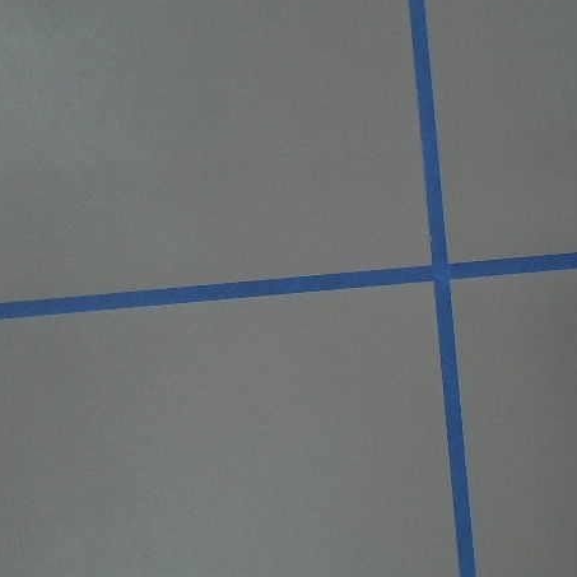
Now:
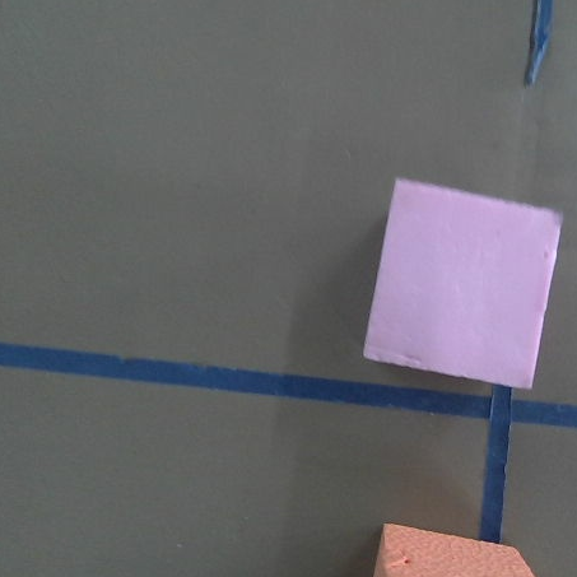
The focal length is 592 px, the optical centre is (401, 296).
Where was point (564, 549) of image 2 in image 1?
out of view
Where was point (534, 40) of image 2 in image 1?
out of view
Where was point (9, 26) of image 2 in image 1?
out of view
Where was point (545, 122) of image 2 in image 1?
out of view
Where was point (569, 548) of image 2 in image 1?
out of view
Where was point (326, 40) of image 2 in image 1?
out of view
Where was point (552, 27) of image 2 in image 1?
out of view
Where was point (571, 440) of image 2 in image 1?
out of view
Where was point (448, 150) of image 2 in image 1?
out of view
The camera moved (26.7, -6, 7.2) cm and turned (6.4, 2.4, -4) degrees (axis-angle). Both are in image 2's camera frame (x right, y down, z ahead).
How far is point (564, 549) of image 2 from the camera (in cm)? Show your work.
In image 1: out of view, so can't triangulate
Depth by eye ≈ 29.0 cm
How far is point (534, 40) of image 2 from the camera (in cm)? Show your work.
In image 1: out of view, so can't triangulate
Depth by eye ≈ 30.4 cm
